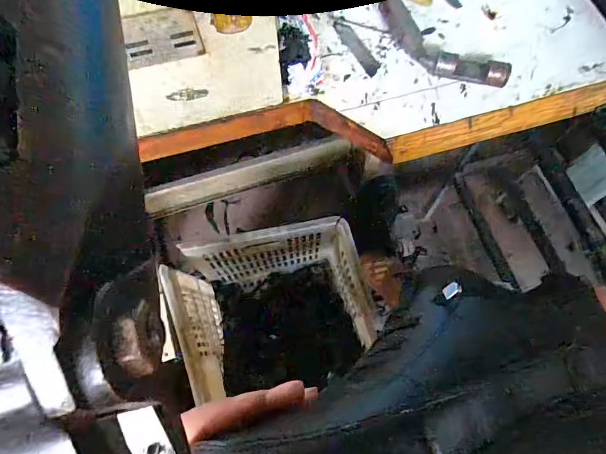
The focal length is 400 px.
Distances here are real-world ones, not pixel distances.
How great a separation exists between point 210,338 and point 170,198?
1.202ft

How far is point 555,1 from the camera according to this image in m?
0.467

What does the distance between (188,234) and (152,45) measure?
0.856 metres

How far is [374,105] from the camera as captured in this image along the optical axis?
417 millimetres

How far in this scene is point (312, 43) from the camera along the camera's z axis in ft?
1.325

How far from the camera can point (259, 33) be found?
33.2 cm

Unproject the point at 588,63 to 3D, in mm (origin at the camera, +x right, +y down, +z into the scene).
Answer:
(308, -176, 430)

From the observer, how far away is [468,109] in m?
0.413

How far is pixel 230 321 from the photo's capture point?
101.4 cm

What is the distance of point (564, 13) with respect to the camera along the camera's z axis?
0.459m

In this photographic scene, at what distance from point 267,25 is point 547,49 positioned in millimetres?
323

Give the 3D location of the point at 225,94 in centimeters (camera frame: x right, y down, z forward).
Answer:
(-7.5, -12.8, 38.6)

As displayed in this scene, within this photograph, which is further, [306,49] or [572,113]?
[572,113]

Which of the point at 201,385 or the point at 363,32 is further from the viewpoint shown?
the point at 201,385

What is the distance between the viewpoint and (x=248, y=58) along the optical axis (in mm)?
352

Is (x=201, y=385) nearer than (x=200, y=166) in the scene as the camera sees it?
Yes

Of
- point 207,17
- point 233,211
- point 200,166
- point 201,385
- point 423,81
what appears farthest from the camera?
point 233,211

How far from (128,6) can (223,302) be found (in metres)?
0.809

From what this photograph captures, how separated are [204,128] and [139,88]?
88mm

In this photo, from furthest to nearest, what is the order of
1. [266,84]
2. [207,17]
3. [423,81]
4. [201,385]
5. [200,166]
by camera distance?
[200,166] > [201,385] > [423,81] > [266,84] > [207,17]

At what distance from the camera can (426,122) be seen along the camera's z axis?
0.408 meters

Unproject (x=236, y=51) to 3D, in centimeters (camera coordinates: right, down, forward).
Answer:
(-5.7, -15.0, 34.1)

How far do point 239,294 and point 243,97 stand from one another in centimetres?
70.2
